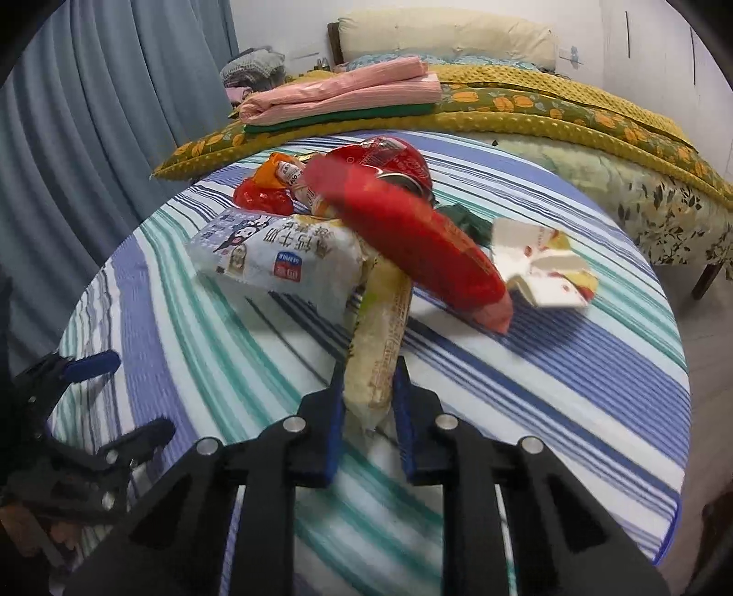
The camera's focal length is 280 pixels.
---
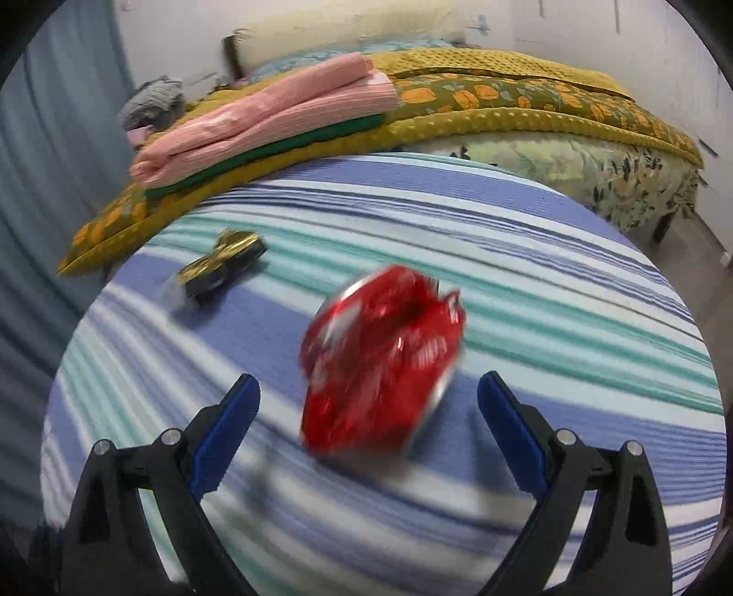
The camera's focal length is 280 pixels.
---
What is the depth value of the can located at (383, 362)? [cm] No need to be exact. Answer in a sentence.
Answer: I'd estimate 10 cm.
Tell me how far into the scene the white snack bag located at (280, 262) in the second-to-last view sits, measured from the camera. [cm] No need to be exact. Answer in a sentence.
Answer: It's 14 cm away.
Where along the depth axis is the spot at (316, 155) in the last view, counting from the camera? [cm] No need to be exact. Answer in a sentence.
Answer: It's 31 cm away.
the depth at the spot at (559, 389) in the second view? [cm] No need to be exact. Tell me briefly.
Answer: Maybe 12 cm.
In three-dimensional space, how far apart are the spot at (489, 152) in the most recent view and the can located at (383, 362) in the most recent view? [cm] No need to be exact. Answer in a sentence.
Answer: I'd say 38 cm.
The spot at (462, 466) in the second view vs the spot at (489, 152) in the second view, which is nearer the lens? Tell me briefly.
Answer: The spot at (462, 466) in the second view, I think.
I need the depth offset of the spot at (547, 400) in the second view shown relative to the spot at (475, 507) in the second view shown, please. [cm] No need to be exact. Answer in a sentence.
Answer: I'd say 2 cm.
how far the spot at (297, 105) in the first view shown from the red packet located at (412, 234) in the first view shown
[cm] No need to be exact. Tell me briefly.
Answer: Straight line: 42 cm.
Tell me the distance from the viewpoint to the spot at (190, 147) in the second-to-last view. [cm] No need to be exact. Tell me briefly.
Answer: Roughly 44 cm.
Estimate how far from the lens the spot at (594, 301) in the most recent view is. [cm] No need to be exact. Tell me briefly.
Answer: Roughly 14 cm.
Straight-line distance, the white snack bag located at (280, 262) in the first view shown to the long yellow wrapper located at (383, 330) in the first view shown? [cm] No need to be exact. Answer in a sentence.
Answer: That's roughly 7 cm.
